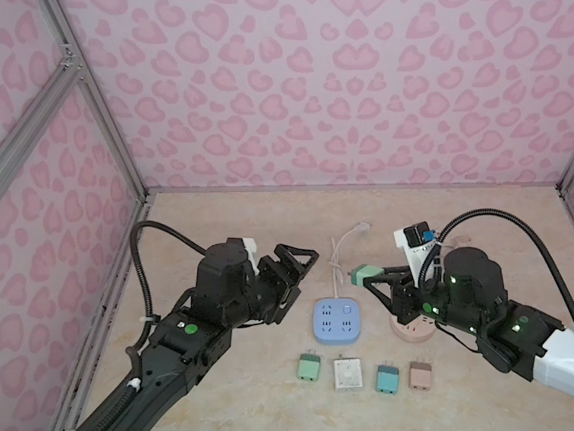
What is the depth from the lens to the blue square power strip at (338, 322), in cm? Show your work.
True size ≈ 10.0 cm
Edge pixels: (314, 322), (361, 322)
Size in pixels = 361 − 314 = 47 px
Focal length ≈ 450 px
Distance from the camera = focal length × true size ÷ size in pixels = 450 × 10.0 ÷ 47 = 95.7 cm
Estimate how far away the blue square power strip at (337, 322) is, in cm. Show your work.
True size ≈ 9.8 cm
Edge pixels: (337, 298), (337, 345)
Size in pixels = 345 − 298 = 47 px
Distance from the camera = focal length × true size ÷ size in pixels = 450 × 9.8 ÷ 47 = 93.8 cm
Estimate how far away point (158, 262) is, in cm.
108.9
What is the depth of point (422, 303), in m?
0.657
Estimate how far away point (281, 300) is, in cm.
68.5
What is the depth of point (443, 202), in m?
1.206
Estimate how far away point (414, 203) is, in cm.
120.5
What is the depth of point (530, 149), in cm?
118.4
